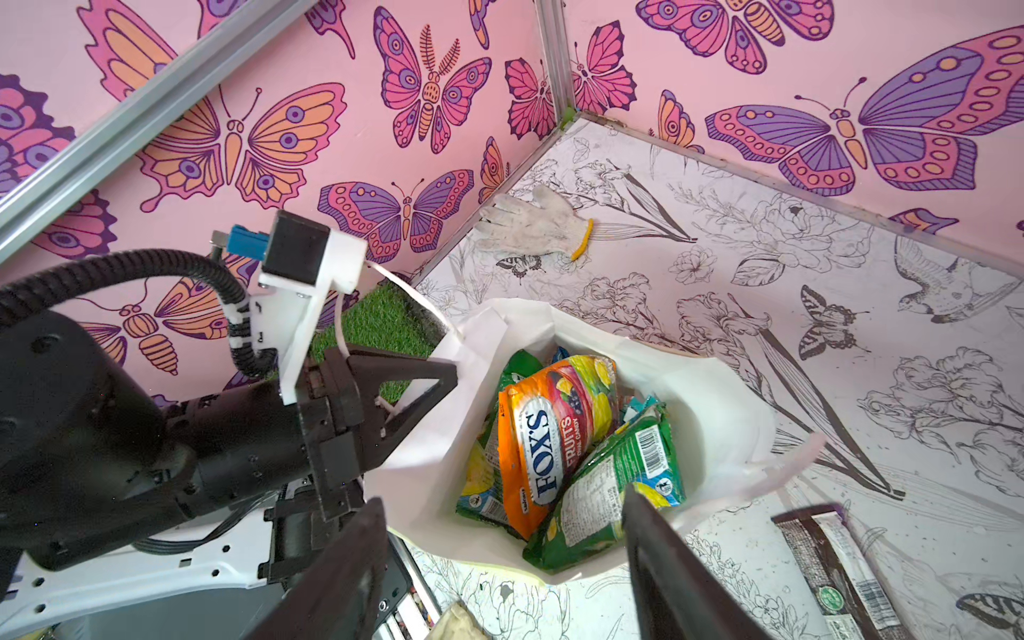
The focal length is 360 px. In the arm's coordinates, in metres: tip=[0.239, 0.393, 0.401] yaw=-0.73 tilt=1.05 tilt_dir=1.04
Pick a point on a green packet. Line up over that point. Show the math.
Green packet: pixel (634, 458)
Going straight down, the gripper lands at: (590, 535)
Offset right in the picture ~ 0.039 m
Offset up in the picture ~ 0.046 m
Picture right, in the arm's axes = (cos(yaw), sin(yaw)) = (cos(-0.73), sin(-0.73)) = (0.745, -0.667)
Picture up, in the arm's axes = (-sin(yaw), cos(yaw)) = (0.667, 0.745)
Move = offset right * picture right + offset up * picture up = 0.039 * (0.745, -0.667) + 0.046 * (0.667, 0.745) = (0.060, 0.008) m
Target = tip + move = (0.239, 0.393) + (0.060, 0.008) = (0.299, 0.401) m
Length of the move = sqrt(0.060**2 + 0.008**2) = 0.061 m
Lined up before moving (within 0.02 m)? 0.061 >= 0.02, so no
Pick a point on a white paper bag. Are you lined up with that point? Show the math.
White paper bag: pixel (417, 498)
Going straight down, the gripper lands at: (590, 535)
Offset right in the picture ~ -0.118 m
Offset up in the picture ~ 0.024 m
Picture right, in the arm's axes = (cos(yaw), sin(yaw)) = (cos(-0.73), sin(-0.73)) = (0.745, -0.667)
Picture up, in the arm's axes = (-sin(yaw), cos(yaw)) = (0.667, 0.745)
Move = offset right * picture right + offset up * picture up = -0.118 * (0.745, -0.667) + 0.024 * (0.667, 0.745) = (-0.072, 0.097) m
Target = tip + move = (0.239, 0.393) + (-0.072, 0.097) = (0.167, 0.490) m
Length of the move = sqrt((-0.072)**2 + 0.097**2) = 0.121 m
Lined up (within 0.02 m)? 0.121 >= 0.02, so no
